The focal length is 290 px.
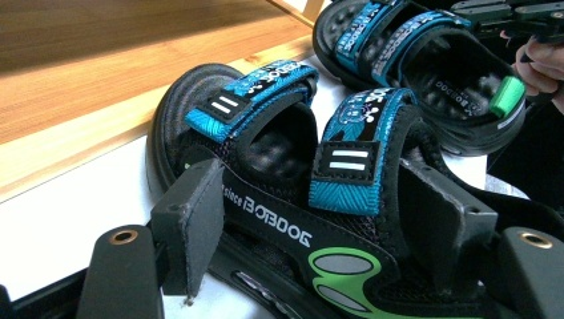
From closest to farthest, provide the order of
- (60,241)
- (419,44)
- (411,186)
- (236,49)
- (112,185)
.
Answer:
(411,186), (60,241), (112,185), (419,44), (236,49)

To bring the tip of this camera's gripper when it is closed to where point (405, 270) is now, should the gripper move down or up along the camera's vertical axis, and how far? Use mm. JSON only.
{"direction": "down", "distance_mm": 25}

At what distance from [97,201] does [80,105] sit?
58 millimetres

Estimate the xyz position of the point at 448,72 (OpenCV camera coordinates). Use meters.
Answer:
(0.130, -0.067, 0.220)

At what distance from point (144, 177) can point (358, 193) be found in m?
0.10

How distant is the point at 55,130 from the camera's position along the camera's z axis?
13.1 cm

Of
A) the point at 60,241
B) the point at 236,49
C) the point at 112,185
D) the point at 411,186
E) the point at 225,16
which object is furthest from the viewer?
the point at 225,16

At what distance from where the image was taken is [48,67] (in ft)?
0.53

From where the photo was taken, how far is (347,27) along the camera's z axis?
0.827 feet

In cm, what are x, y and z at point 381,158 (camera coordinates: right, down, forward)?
(3.3, 0.0, 9.3)

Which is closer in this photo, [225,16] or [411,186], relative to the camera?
[411,186]

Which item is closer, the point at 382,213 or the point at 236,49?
the point at 382,213

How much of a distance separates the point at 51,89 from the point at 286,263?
5.90 inches

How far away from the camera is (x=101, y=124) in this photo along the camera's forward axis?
0.14m

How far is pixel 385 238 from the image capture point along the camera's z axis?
0.09m

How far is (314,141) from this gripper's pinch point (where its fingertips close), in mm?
29

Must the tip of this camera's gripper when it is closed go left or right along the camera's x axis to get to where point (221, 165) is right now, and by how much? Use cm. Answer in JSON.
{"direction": "left", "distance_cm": 3.1}

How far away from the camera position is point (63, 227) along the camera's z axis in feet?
0.37

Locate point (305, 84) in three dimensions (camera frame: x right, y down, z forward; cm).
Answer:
(1.2, -3.5, 13.6)

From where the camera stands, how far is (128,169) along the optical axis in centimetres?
14.0

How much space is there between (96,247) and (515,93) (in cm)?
24.7

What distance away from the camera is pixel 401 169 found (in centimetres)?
9.0

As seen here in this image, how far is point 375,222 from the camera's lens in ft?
0.30

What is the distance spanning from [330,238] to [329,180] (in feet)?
0.07

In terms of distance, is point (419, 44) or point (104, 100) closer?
point (104, 100)

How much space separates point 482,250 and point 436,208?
14mm

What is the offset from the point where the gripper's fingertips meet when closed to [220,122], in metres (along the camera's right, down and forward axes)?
(-0.036, -0.022, 0.006)
